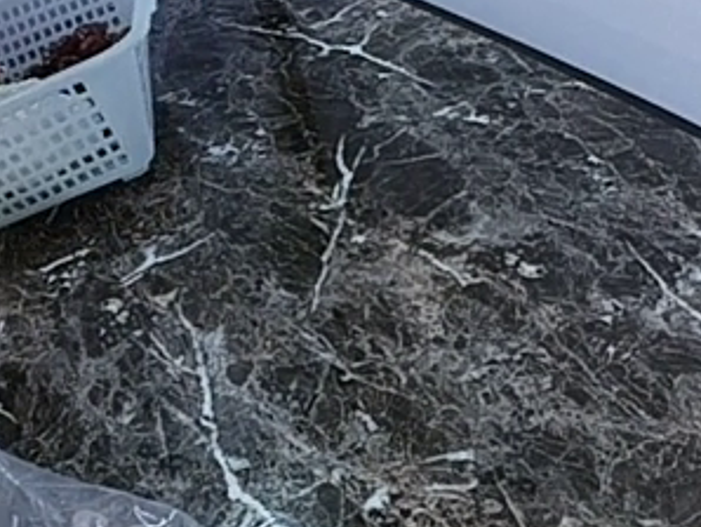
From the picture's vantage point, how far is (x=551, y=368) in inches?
15.80

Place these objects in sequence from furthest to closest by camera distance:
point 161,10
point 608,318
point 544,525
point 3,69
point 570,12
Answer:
point 161,10 → point 3,69 → point 570,12 → point 608,318 → point 544,525

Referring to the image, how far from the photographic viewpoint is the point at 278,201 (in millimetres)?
543

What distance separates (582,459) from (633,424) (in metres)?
0.032

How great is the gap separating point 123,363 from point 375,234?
6.78 inches

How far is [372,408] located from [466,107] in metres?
0.272

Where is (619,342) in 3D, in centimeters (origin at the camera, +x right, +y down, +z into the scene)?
(14.0, 4.2, 40.3)

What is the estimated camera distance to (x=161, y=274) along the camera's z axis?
51.0 centimetres

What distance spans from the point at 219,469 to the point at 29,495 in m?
0.108

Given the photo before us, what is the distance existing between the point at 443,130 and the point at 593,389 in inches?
9.76

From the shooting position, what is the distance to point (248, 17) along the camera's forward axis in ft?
2.520

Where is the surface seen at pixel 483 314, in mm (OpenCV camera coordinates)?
(73, 28, 437)

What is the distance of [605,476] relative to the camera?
351mm

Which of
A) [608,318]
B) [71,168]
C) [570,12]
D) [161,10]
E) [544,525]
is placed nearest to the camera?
[544,525]

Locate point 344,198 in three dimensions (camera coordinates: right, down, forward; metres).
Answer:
(-0.004, -0.043, 0.533)

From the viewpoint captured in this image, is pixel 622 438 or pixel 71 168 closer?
pixel 622 438

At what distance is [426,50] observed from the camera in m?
0.653

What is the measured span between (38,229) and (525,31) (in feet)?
1.398

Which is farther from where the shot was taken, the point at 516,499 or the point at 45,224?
the point at 45,224

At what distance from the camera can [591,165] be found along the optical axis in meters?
0.508

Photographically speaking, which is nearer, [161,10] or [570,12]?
[570,12]

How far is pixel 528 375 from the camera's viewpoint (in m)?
0.401

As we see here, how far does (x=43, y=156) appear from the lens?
53.0cm
